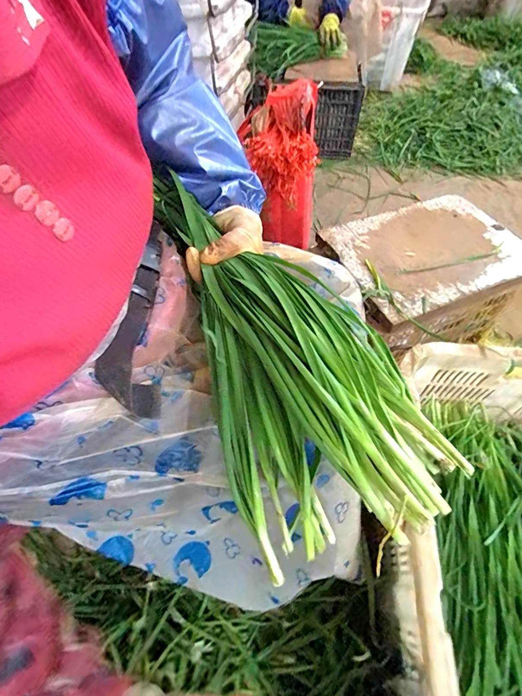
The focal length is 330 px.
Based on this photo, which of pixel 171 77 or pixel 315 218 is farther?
pixel 315 218

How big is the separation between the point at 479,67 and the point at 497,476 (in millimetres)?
1949

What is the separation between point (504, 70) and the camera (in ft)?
4.484

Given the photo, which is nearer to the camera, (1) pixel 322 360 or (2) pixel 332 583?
(1) pixel 322 360

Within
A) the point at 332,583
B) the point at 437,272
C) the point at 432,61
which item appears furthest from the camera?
the point at 432,61

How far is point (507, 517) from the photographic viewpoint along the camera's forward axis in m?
0.477

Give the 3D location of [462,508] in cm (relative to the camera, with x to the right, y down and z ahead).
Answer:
(30.6, 24.3, 49.4)

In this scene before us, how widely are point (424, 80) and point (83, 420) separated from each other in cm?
222.4

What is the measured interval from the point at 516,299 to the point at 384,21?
1.371 metres

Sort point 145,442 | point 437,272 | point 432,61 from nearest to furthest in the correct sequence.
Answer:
point 145,442
point 437,272
point 432,61

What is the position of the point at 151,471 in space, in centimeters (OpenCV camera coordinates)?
(-11.0, 12.5, 32.9)

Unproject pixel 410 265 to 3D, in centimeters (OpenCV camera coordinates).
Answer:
(32.8, -18.1, 72.1)

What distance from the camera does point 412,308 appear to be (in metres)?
0.645

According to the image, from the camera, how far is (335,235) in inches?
30.02

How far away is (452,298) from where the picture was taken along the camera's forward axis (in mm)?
653

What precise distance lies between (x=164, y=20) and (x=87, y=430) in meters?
0.348

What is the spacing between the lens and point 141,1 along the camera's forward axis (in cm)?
25.0

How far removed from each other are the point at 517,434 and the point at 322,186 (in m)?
1.118

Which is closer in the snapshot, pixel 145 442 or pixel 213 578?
pixel 145 442

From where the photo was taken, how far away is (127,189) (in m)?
0.242

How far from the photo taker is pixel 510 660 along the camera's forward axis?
0.385 meters

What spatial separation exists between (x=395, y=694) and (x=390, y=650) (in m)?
0.048

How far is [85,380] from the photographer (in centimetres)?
28.9
